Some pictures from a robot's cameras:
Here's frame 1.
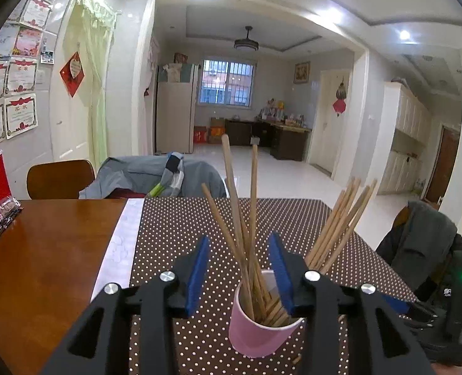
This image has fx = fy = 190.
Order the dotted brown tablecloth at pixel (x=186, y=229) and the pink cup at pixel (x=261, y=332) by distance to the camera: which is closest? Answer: Going with the pink cup.
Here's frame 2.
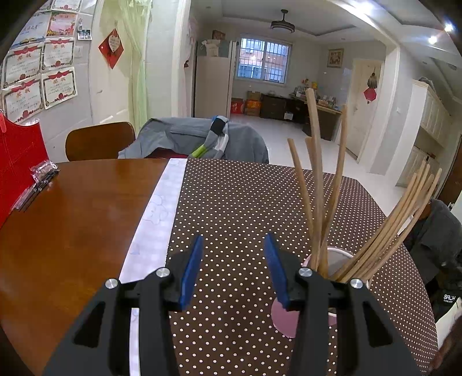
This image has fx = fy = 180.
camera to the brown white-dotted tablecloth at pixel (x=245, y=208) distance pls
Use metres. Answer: The depth is 0.4 m.
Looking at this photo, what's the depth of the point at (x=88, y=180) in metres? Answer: I'd estimate 0.4 m.
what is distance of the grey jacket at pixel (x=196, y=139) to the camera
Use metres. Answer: Roughly 0.6 m from the viewpoint.
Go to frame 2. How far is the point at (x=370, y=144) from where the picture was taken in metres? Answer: 2.2 m or so.
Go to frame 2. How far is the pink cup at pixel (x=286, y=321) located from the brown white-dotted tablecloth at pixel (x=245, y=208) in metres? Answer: About 0.2 m apart.
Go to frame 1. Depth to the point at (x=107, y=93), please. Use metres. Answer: Somewhere near 1.6 m.
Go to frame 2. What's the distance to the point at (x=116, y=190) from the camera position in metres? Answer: Roughly 0.4 m from the viewpoint.
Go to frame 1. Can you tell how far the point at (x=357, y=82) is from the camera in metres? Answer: The depth is 2.2 m.
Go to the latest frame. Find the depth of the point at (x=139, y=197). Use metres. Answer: It's about 0.4 m away.
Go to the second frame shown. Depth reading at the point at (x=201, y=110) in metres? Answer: 3.2 m.
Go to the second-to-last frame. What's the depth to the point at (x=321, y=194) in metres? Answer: About 2.4 m.
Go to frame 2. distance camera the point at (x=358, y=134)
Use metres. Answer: I'd estimate 2.7 m.
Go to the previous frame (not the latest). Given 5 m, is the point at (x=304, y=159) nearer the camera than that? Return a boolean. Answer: True
